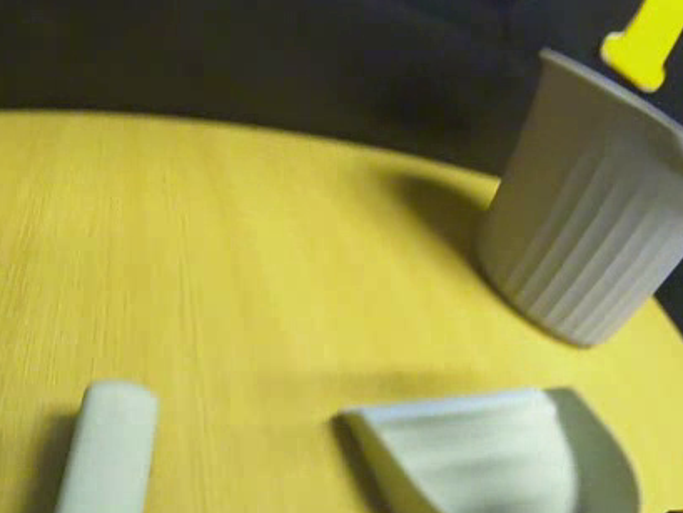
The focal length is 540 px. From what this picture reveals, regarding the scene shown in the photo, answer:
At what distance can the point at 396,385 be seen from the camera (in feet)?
1.259

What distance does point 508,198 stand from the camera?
22.11 inches

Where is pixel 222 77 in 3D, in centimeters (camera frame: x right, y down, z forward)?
(-12.0, -24.9, 61.6)

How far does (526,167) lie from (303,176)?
0.260m

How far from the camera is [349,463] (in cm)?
30.7

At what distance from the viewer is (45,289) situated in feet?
1.124

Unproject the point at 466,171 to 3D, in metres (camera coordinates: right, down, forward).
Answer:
(0.208, -0.154, 0.834)

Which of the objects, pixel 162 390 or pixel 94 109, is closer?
pixel 162 390

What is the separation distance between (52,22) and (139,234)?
313 mm

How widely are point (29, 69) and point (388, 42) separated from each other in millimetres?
423

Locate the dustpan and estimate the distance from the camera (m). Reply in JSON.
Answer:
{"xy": [496, 478], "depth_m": 0.338}

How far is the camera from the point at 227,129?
0.695 meters

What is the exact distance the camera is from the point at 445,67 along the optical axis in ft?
2.143

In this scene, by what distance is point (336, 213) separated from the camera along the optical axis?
57.8 cm

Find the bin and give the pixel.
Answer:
(596, 198)

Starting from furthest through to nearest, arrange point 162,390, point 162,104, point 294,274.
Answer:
point 162,104
point 294,274
point 162,390

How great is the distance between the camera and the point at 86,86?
57.2 cm

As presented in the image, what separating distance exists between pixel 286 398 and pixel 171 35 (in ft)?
1.533

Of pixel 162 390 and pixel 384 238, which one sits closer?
pixel 162 390
